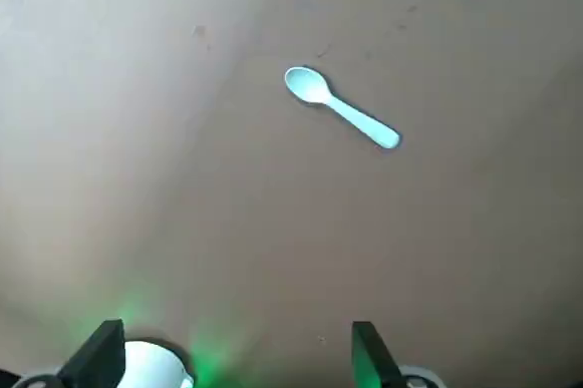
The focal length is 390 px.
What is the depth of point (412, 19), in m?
0.402
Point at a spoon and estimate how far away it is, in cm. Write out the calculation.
Pixel: (341, 109)
Opposite edges: (286, 72), (399, 139)
Apparent size = sqrt((399 - 286)^2 + (139 - 72)^2) = 131 px
Physical size: about 15.8 cm
Distance = focal length * physical size / apparent size = 390 * 15.8 / 131 = 47.0 cm
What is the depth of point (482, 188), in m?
0.495
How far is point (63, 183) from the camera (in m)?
0.527
